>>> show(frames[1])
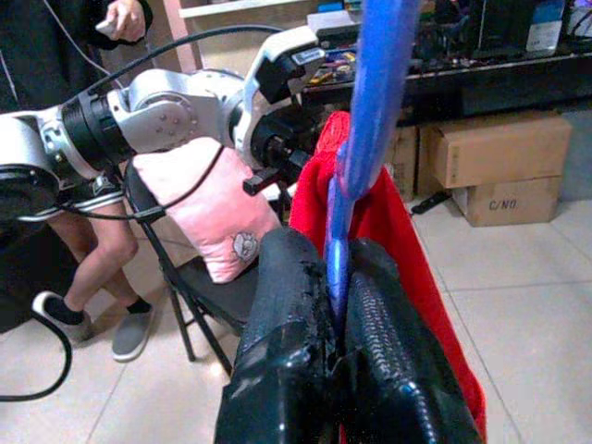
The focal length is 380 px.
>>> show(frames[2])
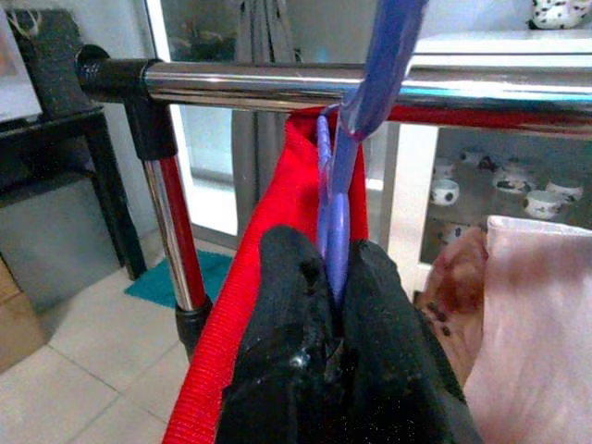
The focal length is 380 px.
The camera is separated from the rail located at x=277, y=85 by 6.3 inches.
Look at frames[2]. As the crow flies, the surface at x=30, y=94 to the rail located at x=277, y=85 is 45.4 inches.
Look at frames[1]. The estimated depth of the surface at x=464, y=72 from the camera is 47.6 inches.
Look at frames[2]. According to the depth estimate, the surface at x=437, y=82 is 5.4 inches from the camera.
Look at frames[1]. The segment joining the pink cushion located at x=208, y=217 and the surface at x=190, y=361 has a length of 21.7 inches.
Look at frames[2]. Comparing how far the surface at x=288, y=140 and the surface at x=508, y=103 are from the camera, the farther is the surface at x=288, y=140.
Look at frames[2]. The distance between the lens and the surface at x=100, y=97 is 8.7 inches.
